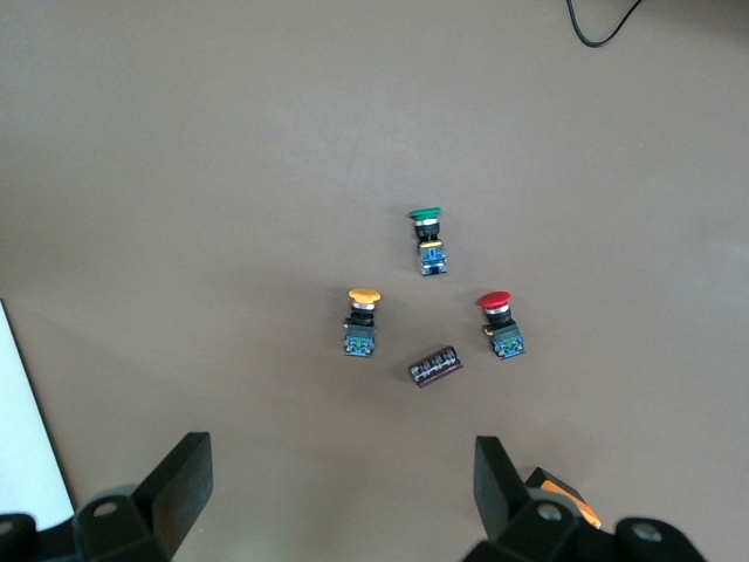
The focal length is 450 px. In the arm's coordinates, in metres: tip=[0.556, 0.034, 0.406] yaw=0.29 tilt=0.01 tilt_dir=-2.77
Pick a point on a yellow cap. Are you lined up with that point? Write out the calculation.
Yellow cap: pixel (363, 295)
Spot straight below the gripper: (368, 295)
Offset right in the image ≈ -0.006 m
Offset up in the image ≈ 0.000 m
Image right, in the arm's axes = (cos(yaw), sin(yaw)) = (cos(0.29), sin(0.29)) = (0.958, 0.286)
Image up, in the arm's axes = (-sin(yaw), cos(yaw)) = (-0.286, 0.958)
Move = offset right * image right + offset up * image up = -0.006 * (0.958, 0.286) + 0.000 * (-0.286, 0.958) = (-0.006, -0.002) m
Goal = tip + move = (0.556, 0.034) + (-0.006, -0.002) = (0.550, 0.032) m
Length of the move = sqrt((-0.006)^2 + (-0.002)^2) = 0.006 m
Lined up (within 0.02 m)? 0.006 < 0.02, so yes
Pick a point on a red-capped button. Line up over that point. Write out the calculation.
Red-capped button: pixel (497, 299)
Spot straight below the gripper: (368, 295)
Offset right in the image ≈ 0.157 m
Offset up in the image ≈ -0.006 m
Image right, in the arm's axes = (cos(yaw), sin(yaw)) = (cos(0.29), sin(0.29)) = (0.958, 0.286)
Image up, in the arm's axes = (-sin(yaw), cos(yaw)) = (-0.286, 0.958)
Move = offset right * image right + offset up * image up = 0.157 * (0.958, 0.286) + (-0.006) * (-0.286, 0.958) = (0.152, 0.039) m
Goal = tip + move = (0.556, 0.034) + (0.152, 0.039) = (0.708, 0.073) m
Length of the move = sqrt(0.152^2 + 0.039^2) = 0.157 m
Lined up already (within 0.02 m)? 0.157 >= 0.02, so no
